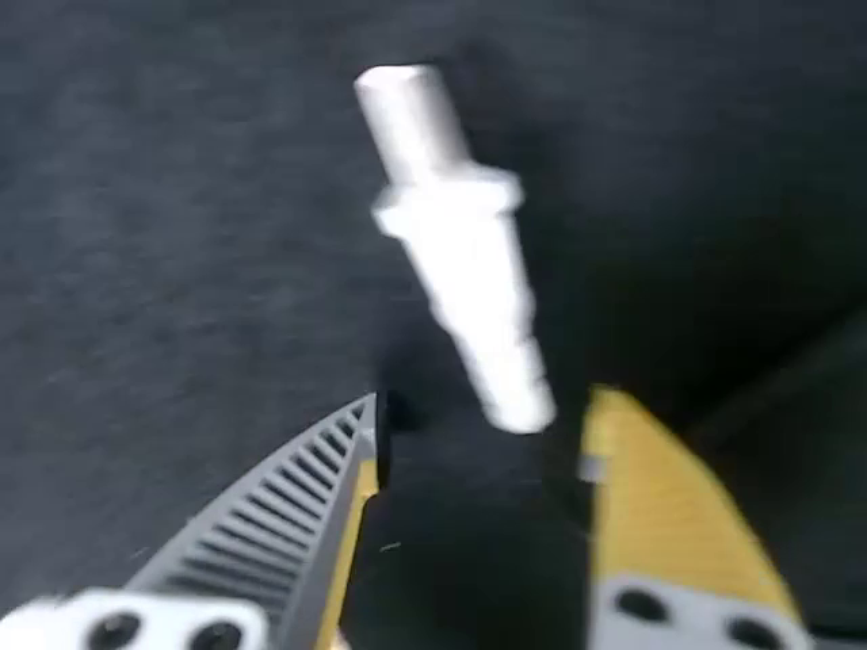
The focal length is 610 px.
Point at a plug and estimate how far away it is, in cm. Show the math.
Location: (454, 244)
Endpoints: (371, 69), (545, 374)
Span in the image = √((545 - 371)² + (374 - 69)²) = 351 px
True span ≈ 6.3 cm
Distance from the camera = focal length × true span / span in the image = 610 × 6.3 / 351 = 10.9 cm
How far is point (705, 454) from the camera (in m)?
0.122
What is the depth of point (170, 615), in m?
0.073
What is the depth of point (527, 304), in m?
0.112
